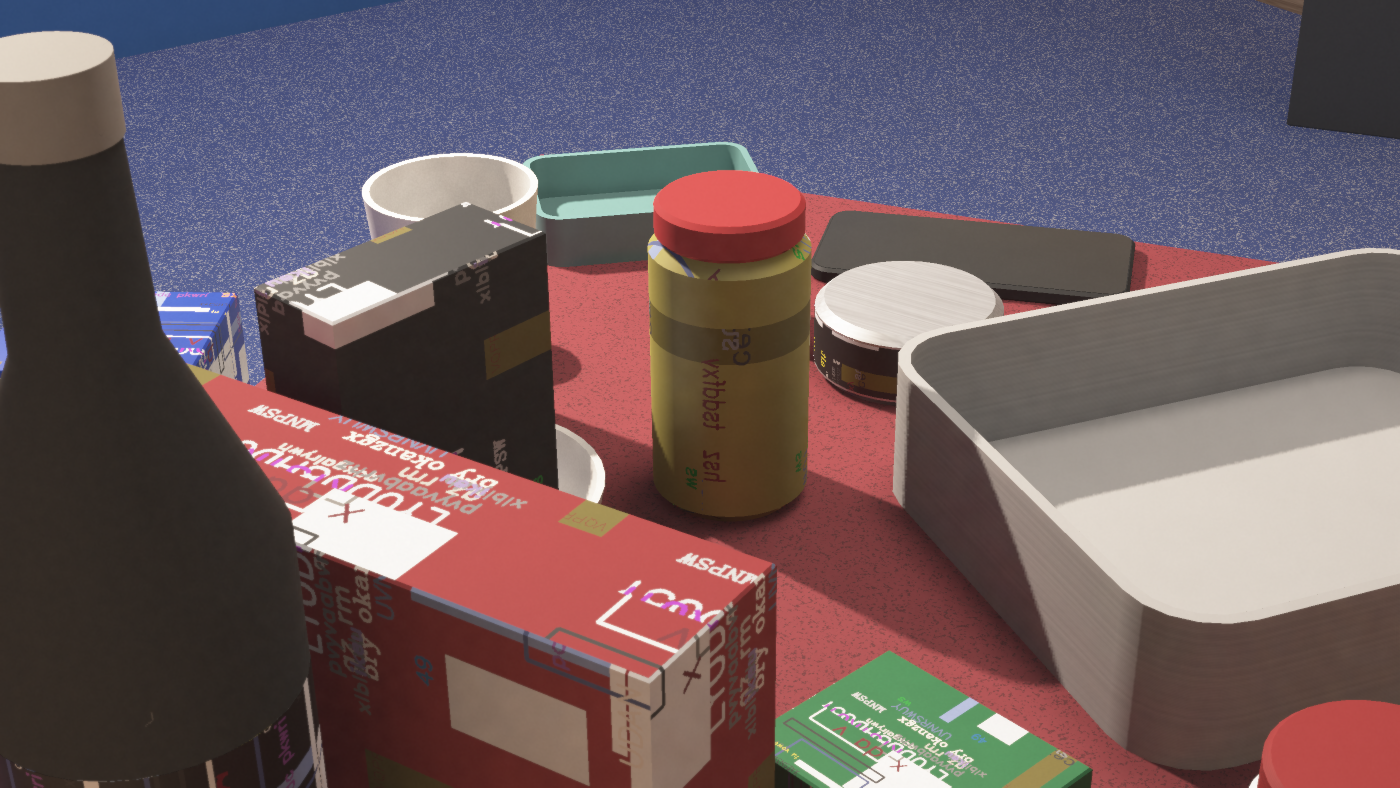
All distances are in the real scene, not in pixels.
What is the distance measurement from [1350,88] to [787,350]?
2878 millimetres

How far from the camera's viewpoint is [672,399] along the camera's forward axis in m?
0.78

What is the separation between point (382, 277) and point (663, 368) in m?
0.20

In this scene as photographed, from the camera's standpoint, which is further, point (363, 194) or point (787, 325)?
point (363, 194)

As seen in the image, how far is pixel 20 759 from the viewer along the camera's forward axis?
1.429 feet

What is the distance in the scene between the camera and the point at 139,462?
41.5 centimetres

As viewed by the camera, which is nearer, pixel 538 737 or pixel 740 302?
pixel 538 737

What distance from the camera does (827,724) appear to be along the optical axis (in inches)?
25.40

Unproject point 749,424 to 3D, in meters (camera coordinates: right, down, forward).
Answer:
(0.019, 0.012, 0.772)

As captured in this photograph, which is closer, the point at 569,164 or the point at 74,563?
the point at 74,563

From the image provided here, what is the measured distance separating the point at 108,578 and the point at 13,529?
23 mm

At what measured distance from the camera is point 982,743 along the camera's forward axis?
0.64 metres

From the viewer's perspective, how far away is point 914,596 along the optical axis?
75.3cm

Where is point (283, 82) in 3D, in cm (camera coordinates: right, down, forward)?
(-77.3, -57.8, 369.9)

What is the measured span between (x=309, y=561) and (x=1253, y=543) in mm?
416

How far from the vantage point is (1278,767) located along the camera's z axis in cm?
51.2

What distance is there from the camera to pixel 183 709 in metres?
0.43

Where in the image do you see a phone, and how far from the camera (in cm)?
(983, 254), 100.0 cm
